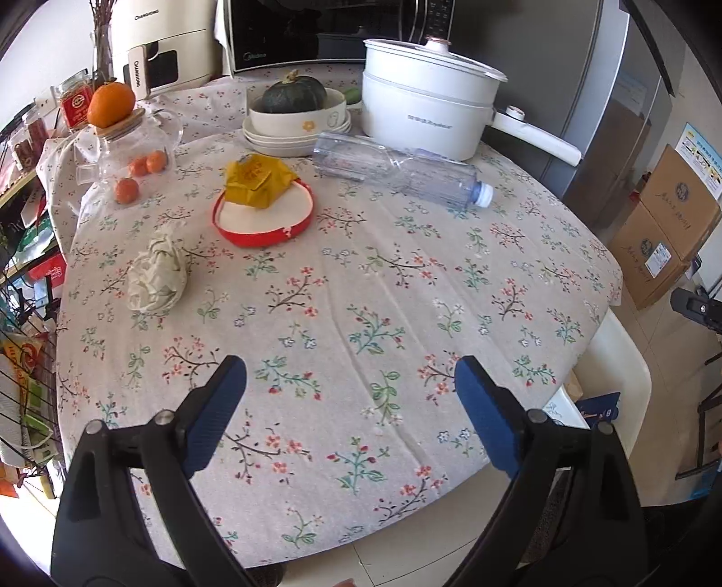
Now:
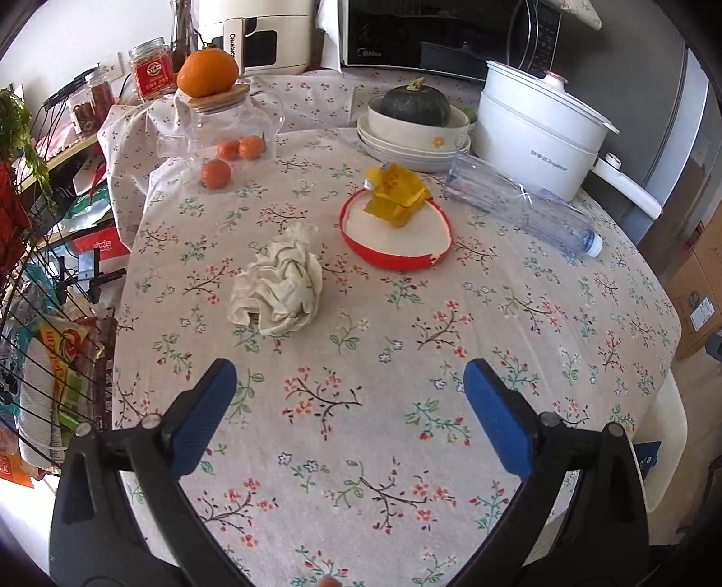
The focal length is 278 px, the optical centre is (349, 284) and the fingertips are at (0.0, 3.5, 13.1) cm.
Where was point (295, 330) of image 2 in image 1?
[170, 307]
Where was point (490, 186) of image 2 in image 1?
[361, 157]
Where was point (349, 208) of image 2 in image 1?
[223, 201]
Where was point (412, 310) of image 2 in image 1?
[267, 279]
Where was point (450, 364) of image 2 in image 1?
[299, 323]
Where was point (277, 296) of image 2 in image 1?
[148, 280]
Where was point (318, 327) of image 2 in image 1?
[189, 304]
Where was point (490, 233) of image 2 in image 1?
[360, 200]
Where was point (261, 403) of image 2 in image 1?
[148, 369]
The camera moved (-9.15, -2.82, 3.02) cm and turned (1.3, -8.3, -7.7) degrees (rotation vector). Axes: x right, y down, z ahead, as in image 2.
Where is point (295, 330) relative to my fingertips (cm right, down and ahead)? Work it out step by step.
Match in image 1: (170, 307)
Lens distortion: too large to triangulate
Depth ≈ 20.3 cm
Right of the camera = (x - centre x) * depth / focal length = (295 - 349) * 20.3 / 278 = -3.9 cm
Down from the camera = (y - centre y) * depth / focal length = (330 - 284) * 20.3 / 278 = 3.4 cm
Offset = (right, down, depth) - fingertips = (-3.9, 3.4, 20.3) - (0.0, 3.5, 13.1) = (-3.9, -0.1, 7.2) cm
Would closing now pinch that exact spot? no
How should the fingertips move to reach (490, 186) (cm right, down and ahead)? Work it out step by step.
Match in image 1: (361, 157)
Lens distortion: too large to triangulate
Depth ≈ 27.8 cm
Right of the camera ≈ 16.3 cm
Down from the camera ≈ -11.3 cm
Offset = (right, down, depth) - fingertips = (16.3, -11.3, 27.8) - (0.0, 3.5, 13.1) = (16.3, -14.8, 14.7) cm
Would closing now pinch that exact spot? no
